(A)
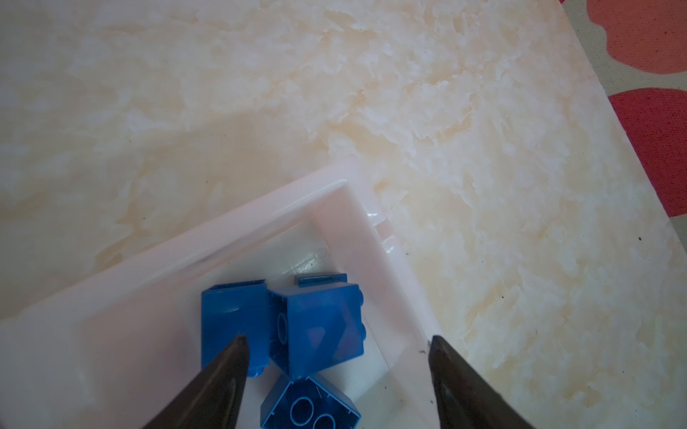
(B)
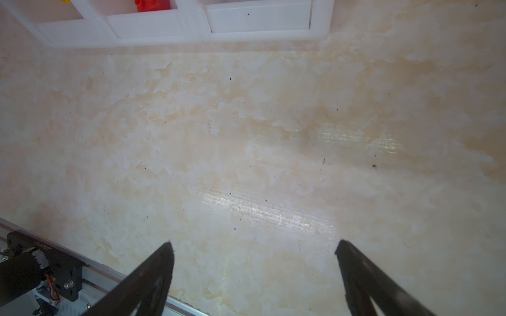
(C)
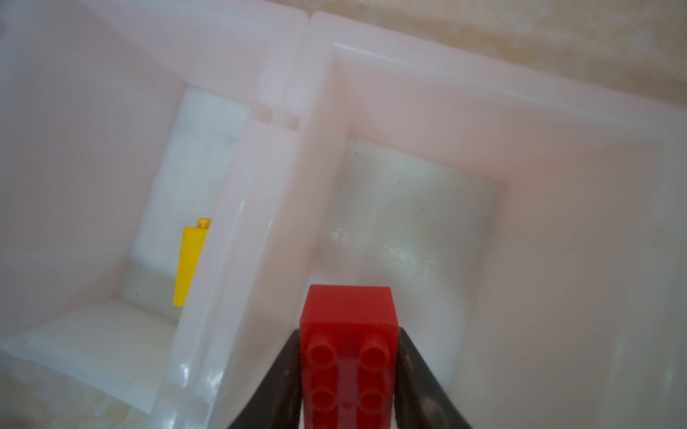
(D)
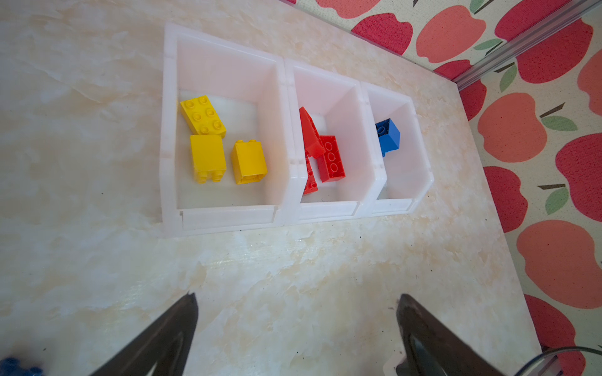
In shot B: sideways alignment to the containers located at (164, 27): Left: 0.09 m
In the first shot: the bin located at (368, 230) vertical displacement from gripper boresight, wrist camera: Up: 0.03 m
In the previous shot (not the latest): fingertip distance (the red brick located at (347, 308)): 0.02 m
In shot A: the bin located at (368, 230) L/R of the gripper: Right
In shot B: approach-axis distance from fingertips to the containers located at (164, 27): 0.15 m
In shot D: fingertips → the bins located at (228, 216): 0.14 m
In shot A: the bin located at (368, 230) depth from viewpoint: 0.11 m
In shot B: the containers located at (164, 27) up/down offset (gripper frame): Up: 0.11 m
